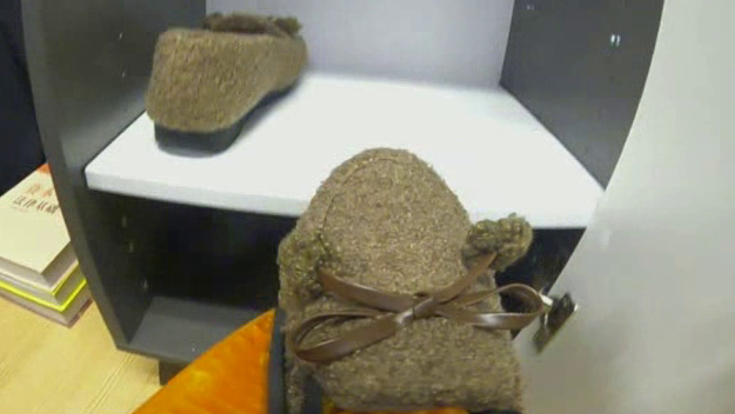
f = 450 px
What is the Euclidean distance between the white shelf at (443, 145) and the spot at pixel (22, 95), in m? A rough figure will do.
about 0.83 m

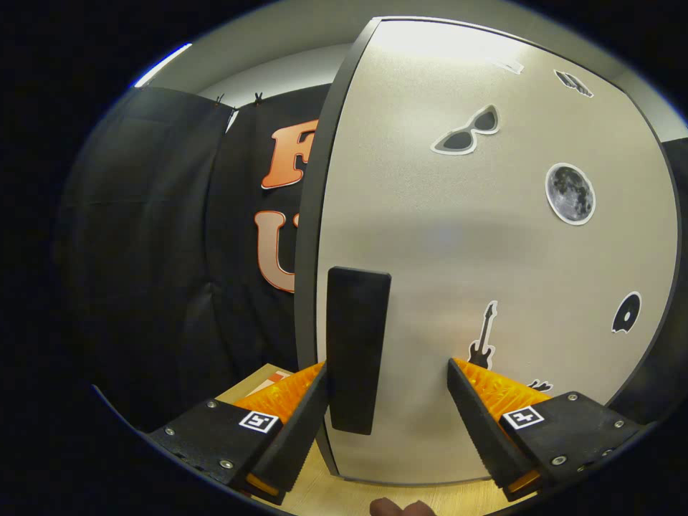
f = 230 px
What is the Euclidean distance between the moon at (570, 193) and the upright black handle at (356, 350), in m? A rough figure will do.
about 0.18 m

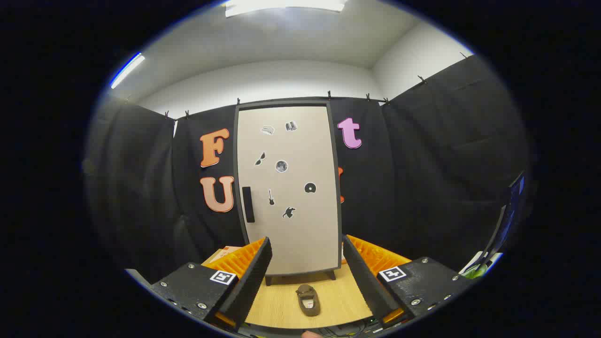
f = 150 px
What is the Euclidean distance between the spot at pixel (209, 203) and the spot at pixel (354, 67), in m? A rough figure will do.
about 2.47 m

